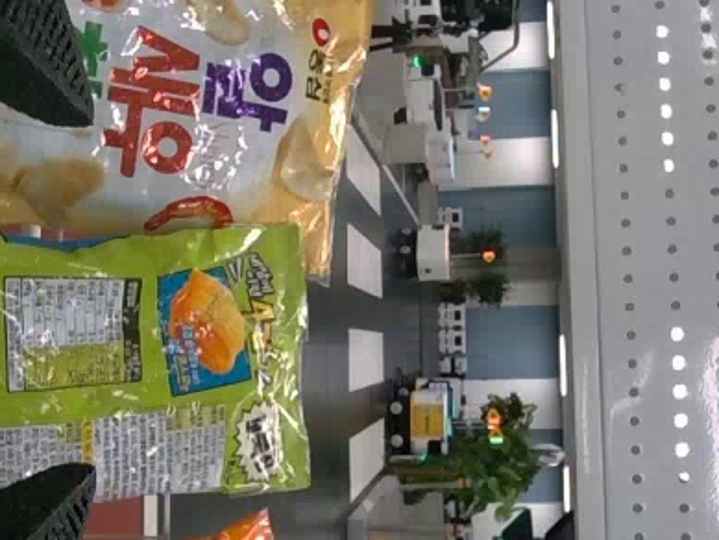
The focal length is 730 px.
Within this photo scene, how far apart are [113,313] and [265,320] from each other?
3.48 inches

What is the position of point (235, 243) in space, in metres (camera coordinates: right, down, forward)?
(-0.073, -0.016, 0.434)

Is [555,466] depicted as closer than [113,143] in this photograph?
No

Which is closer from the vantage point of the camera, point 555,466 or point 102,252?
point 102,252

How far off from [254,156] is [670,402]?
0.276 meters

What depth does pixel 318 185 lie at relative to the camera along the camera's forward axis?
1.521 feet

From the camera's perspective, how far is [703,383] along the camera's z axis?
39.5 cm

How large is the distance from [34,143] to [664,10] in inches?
14.16

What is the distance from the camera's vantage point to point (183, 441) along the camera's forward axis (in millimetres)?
411

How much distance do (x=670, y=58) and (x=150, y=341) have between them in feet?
1.103

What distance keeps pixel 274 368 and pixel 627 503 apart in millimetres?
217

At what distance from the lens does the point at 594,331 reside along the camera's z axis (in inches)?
16.04

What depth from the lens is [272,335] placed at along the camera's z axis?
0.443 meters

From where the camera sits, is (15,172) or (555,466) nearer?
(15,172)

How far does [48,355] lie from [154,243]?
82mm

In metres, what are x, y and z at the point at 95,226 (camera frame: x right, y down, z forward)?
(-0.150, -0.025, 0.419)

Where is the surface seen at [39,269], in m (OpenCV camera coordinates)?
(-0.163, 0.000, 0.374)

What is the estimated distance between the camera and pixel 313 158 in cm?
45.7

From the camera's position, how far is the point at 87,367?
389mm

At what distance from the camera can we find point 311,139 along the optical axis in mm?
452

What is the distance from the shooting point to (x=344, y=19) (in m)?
0.455
